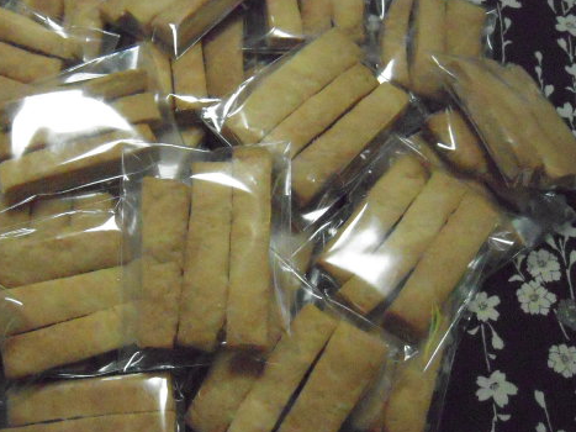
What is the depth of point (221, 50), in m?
0.501
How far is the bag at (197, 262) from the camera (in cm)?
40.2
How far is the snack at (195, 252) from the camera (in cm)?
40.2
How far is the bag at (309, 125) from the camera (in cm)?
45.8
